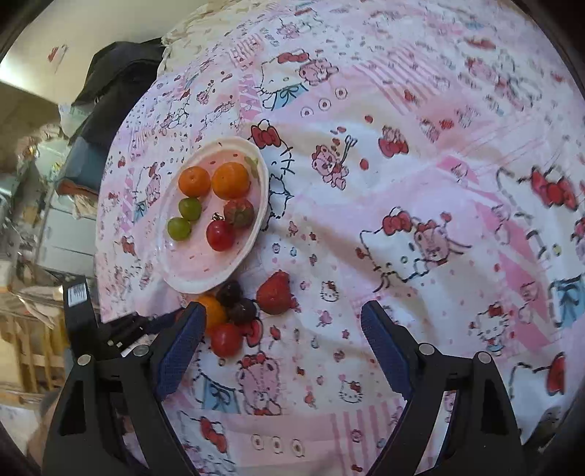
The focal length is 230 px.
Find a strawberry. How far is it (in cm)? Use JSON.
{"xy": [273, 296], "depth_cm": 18.1}
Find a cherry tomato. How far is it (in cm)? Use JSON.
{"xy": [226, 336], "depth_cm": 19.2}
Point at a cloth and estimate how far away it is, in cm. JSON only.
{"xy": [425, 161], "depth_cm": 15.1}
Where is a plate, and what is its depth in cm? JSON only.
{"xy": [192, 268], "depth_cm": 26.4}
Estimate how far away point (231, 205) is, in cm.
21.7
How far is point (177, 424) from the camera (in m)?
0.184
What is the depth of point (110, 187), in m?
0.409
